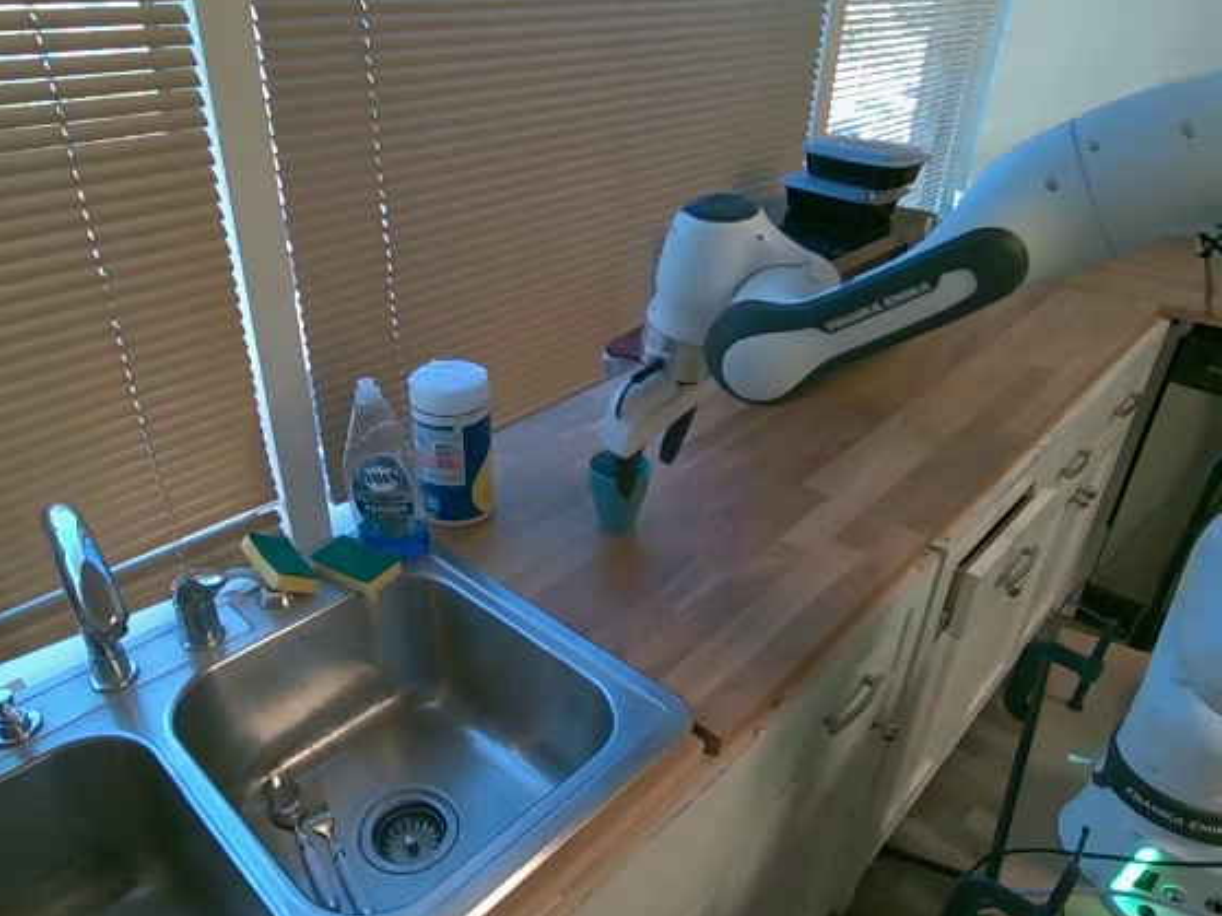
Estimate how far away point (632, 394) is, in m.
0.883
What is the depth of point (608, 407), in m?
0.898
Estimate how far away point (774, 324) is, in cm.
73.4
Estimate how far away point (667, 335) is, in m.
0.870
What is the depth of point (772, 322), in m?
0.735
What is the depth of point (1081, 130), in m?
0.635
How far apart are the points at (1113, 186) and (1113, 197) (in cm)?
0.8
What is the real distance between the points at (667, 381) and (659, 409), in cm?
3.4
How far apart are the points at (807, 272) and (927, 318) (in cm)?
13.8
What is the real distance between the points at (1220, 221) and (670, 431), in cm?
54.5
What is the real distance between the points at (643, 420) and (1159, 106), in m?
0.478
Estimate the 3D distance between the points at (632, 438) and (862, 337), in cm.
26.4
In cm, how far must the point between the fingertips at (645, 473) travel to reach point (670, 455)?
4.1
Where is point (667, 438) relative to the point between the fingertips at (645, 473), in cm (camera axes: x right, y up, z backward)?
2.7, 4.2, -0.5
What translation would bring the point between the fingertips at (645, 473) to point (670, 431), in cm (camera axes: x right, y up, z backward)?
2.8, 4.9, 0.3
